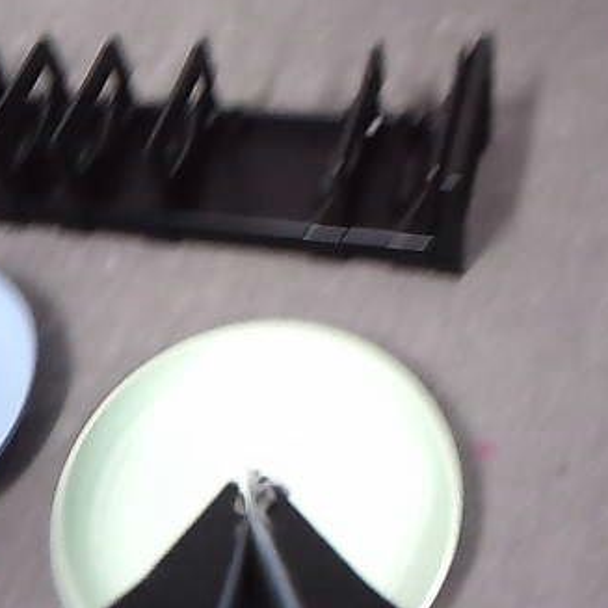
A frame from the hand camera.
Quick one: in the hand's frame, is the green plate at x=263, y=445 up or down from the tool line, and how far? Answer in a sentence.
In gripper coordinates, the vertical correction needed to align with the green plate at x=263, y=445 is 14.3 cm down.

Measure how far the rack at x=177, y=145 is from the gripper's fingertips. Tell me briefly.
Distance from the fingertips to the rack at x=177, y=145: 45.0 cm.

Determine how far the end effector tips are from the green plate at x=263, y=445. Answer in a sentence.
The gap from the gripper tips to the green plate at x=263, y=445 is around 31.6 cm.

